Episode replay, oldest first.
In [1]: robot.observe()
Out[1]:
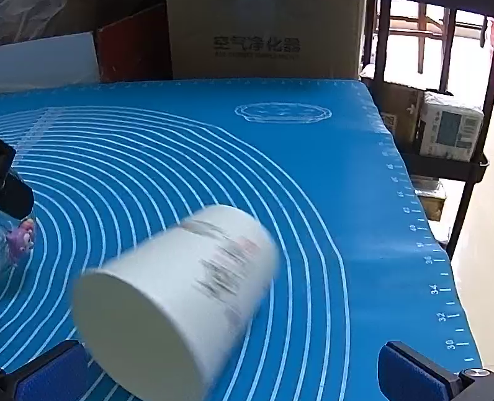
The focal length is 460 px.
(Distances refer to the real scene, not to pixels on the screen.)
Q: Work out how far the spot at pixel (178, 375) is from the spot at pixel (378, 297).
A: 0.132m.
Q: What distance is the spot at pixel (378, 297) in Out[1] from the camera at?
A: 0.238m.
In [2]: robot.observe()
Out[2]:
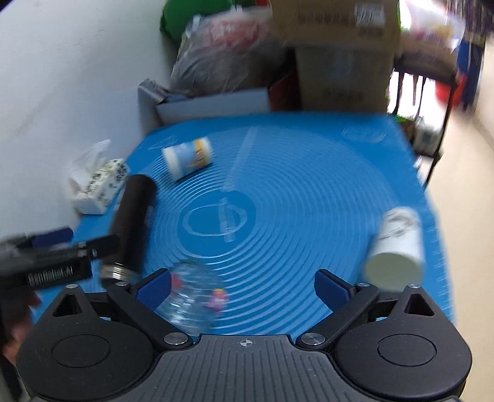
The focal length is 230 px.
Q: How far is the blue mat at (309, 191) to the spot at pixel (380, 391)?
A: 0.333m.
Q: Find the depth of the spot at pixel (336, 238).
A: 0.286m.
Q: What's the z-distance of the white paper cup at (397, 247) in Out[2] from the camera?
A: 0.189m.
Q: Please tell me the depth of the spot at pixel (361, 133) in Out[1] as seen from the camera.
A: 0.403m.
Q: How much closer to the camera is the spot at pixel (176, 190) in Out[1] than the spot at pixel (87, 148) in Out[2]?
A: 0.134m.
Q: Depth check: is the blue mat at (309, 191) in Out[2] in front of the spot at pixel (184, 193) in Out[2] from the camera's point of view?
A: Yes.
